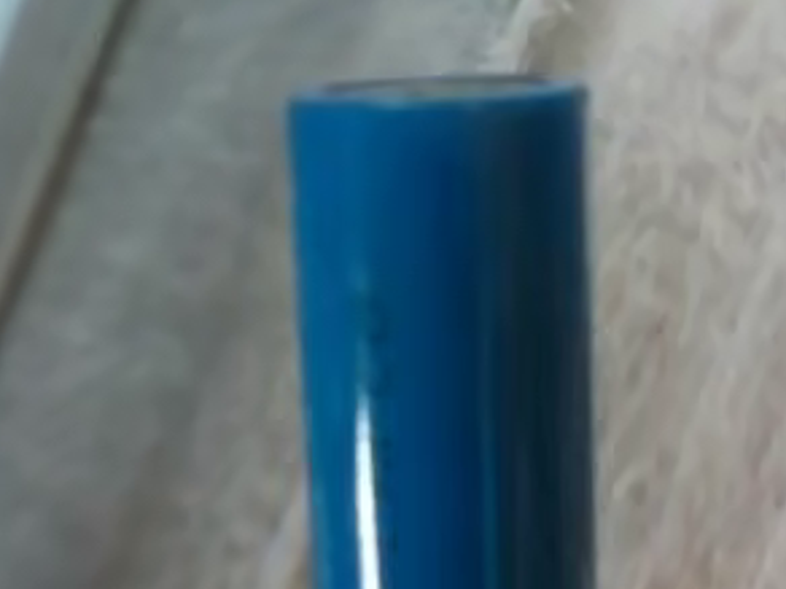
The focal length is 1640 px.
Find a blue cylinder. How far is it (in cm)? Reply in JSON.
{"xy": [442, 229], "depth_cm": 7.9}
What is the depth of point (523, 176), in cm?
8.0
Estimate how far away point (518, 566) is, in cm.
8.2
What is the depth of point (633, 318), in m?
0.27
